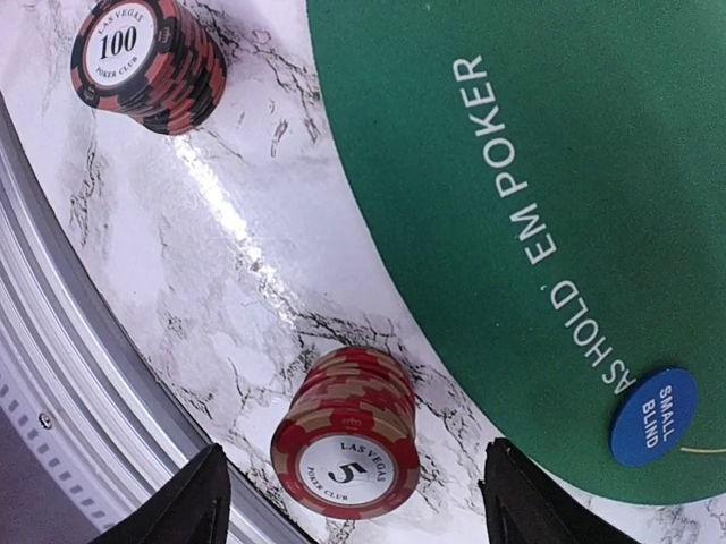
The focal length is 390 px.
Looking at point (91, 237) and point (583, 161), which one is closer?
point (583, 161)

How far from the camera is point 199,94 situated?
10.9cm

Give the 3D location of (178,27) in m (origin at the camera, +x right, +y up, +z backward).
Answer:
(-0.047, 0.064, -0.083)

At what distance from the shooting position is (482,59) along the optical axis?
0.11m

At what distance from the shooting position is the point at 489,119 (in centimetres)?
11.3

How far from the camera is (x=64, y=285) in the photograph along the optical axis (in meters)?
0.14

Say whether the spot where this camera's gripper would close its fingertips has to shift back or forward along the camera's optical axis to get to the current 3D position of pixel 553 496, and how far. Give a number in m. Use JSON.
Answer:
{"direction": "back", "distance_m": 0.031}

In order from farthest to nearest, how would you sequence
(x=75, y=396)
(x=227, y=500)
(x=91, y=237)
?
(x=75, y=396) > (x=91, y=237) > (x=227, y=500)

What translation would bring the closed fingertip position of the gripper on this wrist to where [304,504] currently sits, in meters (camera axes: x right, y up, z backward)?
(-0.015, -0.016, -0.004)

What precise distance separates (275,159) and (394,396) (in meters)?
0.08

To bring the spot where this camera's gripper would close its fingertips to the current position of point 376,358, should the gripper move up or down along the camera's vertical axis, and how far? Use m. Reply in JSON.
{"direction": "up", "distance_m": 0.022}

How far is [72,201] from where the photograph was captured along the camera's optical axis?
133 mm

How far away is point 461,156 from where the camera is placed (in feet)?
0.38

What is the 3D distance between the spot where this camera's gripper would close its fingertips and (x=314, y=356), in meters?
0.05

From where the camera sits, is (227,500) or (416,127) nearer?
(227,500)

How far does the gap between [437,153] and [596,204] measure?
0.191 feet

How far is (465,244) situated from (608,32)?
0.318ft

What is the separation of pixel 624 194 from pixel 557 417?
8.7cm

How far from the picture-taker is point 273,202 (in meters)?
0.13

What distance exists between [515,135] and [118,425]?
20.9cm

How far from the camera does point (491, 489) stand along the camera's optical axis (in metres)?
0.09

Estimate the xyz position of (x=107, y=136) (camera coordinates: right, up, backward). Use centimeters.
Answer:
(-9.7, 5.2, -12.7)

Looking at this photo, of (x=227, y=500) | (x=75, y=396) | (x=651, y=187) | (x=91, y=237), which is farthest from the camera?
(x=75, y=396)

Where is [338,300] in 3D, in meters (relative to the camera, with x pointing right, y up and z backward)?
(-0.005, -0.011, -0.131)

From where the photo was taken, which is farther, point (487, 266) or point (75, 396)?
point (75, 396)

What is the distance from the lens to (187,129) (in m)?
0.12

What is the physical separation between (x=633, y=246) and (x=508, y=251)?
50 mm
